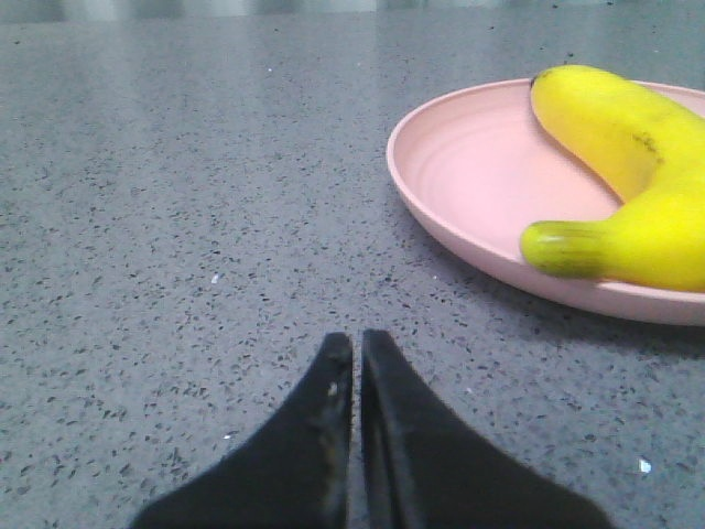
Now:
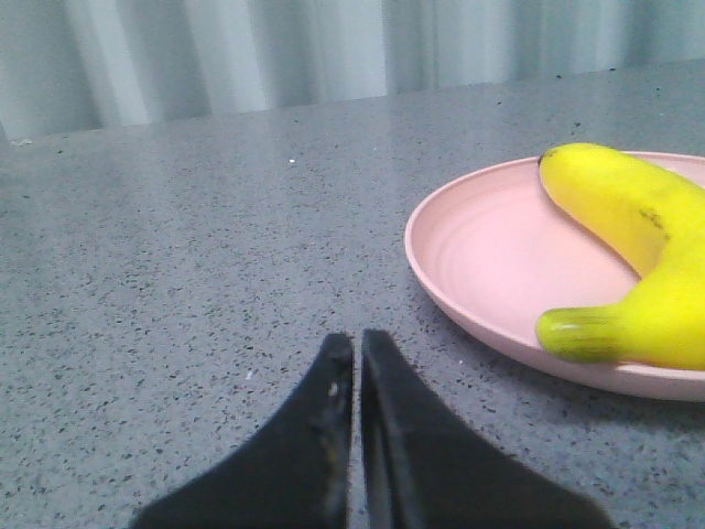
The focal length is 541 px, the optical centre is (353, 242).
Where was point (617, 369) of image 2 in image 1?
[598, 286]
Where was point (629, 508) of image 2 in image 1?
[596, 422]
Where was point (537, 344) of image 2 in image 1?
[518, 257]
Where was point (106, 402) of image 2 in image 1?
[60, 297]
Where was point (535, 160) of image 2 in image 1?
[528, 82]
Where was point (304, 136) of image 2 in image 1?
[284, 45]
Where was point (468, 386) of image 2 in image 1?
[441, 300]
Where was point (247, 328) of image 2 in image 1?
[214, 233]
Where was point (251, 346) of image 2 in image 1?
[218, 250]
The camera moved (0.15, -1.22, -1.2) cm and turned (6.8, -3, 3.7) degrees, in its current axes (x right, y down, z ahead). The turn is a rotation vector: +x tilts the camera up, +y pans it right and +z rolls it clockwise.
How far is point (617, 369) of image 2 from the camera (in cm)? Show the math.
Same point in image 1: (598, 286)
Lens distortion: small
With the camera's turn undone = (598, 286) rotated by (-6.8, 3, -3.7) degrees = (642, 336)
Shift in y = 336 − 369 = -33 px
Pixels from centre = 336 − 242 = 94 px
Depth = (focal length × move down − pixels from centre × move ahead) / shift = (541 × (-1.22) − 94 × (-1.2)) / (-33) = (-660.02 − (-112.8)) / (-33) = -547.22 / (-33) = 16.6 cm
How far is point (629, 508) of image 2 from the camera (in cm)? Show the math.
Same point in image 1: (596, 422)
Lens distortion: small
With the camera's turn undone = (596, 422) rotated by (-6.8, 3, -3.7) degrees = (658, 484)
Shift in x = 658 − 629 = 29 px
Pixels from centre = 658 − 353 = 305 px
Depth = (focal length × move right − pixels from centre × move ahead) / shift = (541 × 0.15 − 305 × (-1.2)) / 29 = (81.15 − (-366)) / 29 = 447.15 / 29 = 15.4 cm
